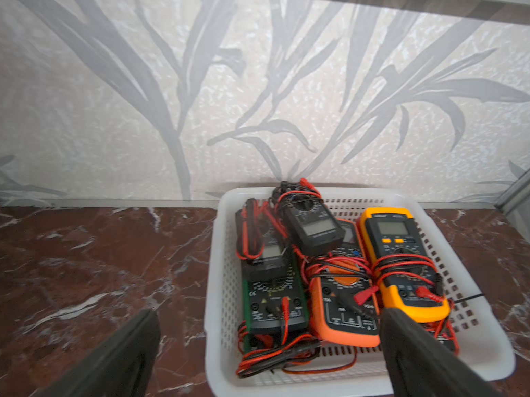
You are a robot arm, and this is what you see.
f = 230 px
**Which way across the photo must the multimeter near [387, 226] be dragged so that it reaches the basket near [486, 349]? Answer right or left.**
right

**To bring the black meter near [315, 230] to the basket near [486, 349], is the motion to the right or to the left in the image?**
right

**In the image, should the black meter near [315, 230] move up or down to reach the basket near [486, 349]?**
down

**Is the black meter near [315, 230] narrow enough to grasp if the fingers open to 10 centimeters? True or false?**
true

**In the wrist camera image, which vertical direction is the basket near [486, 349] from the multimeter near [387, 226]? Reply with down or up.**
down

